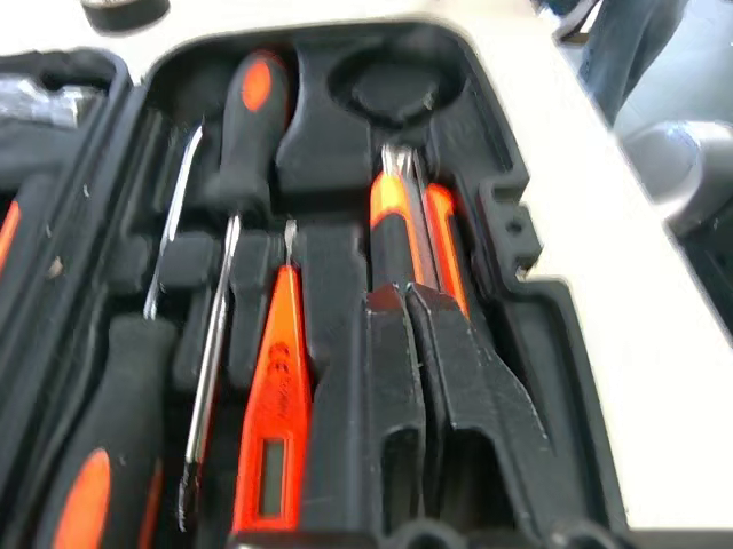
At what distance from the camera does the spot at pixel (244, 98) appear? Roughly 0.179 meters
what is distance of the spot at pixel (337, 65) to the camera Roughly 0.193 meters
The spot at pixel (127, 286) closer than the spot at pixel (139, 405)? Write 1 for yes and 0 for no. 0
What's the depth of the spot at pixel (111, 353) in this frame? Roughly 0.127 meters
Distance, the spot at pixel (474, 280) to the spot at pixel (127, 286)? Roughly 0.108 meters
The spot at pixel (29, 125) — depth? Roughly 0.187 meters
